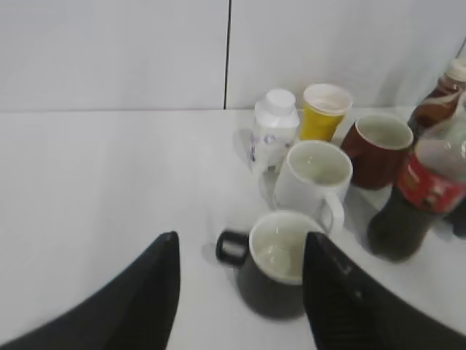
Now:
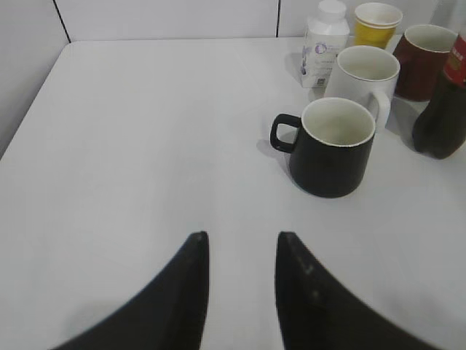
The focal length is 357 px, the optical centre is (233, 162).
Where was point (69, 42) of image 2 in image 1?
out of view
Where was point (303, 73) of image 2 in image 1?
[253, 159]
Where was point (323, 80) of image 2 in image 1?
[274, 167]
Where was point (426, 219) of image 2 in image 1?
hidden
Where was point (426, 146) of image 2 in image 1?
[381, 249]
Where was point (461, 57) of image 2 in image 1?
[417, 179]
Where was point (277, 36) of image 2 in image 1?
[224, 108]
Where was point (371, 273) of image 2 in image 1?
out of view
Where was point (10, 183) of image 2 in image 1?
out of view
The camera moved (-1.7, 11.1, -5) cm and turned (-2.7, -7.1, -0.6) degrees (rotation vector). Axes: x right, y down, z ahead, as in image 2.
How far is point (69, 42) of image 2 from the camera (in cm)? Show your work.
Same point in image 1: out of view, so can't triangulate
Depth by eye ≈ 67.4 cm
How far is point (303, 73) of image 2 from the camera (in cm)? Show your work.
Same point in image 1: (253, 159)
Lens distortion: small
Without the rotation = (253, 159) rotated by (2.7, 7.1, 0.6) degrees = (298, 142)
Parallax in y = 142 - 73 = 69 px
Pixels from centre = 142 - 162 = -20 px
Depth = (focal length · move down - pixels from centre · move ahead) / parallax = (357 · 11.1 - (-20) · (-5)) / 69 = (3962.7 - 100) / 69 = 3862.7 / 69 = 56.0 cm
